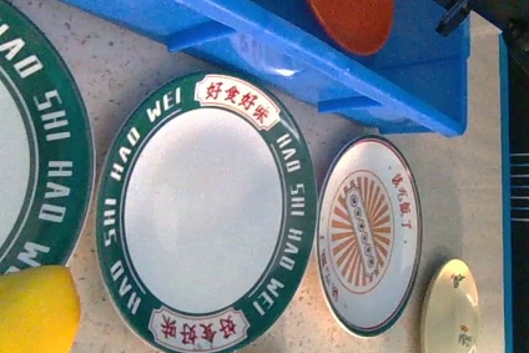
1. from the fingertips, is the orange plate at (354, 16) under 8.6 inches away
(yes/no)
no
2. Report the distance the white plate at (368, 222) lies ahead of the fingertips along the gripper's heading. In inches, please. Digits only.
11.7
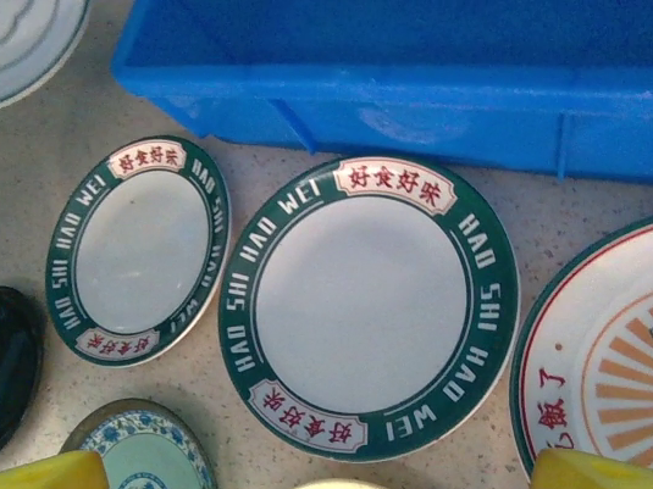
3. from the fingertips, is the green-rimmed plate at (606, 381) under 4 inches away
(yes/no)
no
